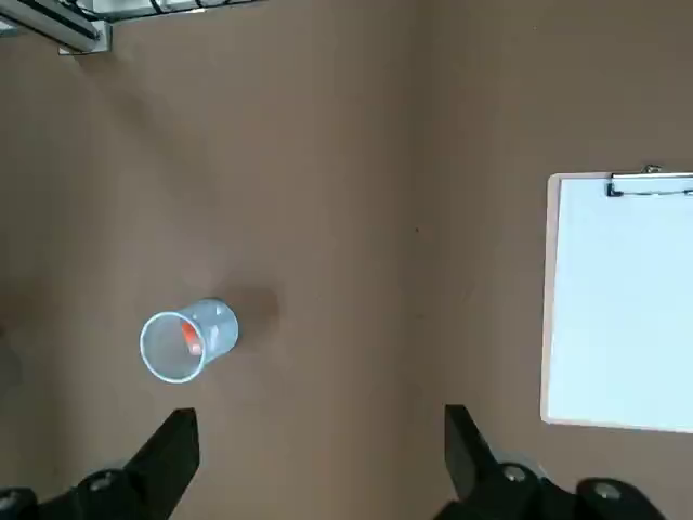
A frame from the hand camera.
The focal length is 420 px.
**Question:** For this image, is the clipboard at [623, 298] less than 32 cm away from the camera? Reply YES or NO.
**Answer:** NO.

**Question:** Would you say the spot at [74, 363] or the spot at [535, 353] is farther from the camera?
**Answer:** The spot at [74, 363].

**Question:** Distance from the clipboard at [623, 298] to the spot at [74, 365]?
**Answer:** Approximately 78.7 cm.

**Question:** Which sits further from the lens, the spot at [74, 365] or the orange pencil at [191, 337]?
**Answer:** The spot at [74, 365].

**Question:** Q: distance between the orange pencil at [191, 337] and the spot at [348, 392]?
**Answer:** Approximately 22.3 cm.

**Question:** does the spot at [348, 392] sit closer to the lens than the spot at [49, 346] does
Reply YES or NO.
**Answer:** YES.

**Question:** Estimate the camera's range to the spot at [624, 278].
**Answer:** Approximately 49.5 cm.

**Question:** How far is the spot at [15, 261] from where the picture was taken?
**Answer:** Approximately 65.9 cm.

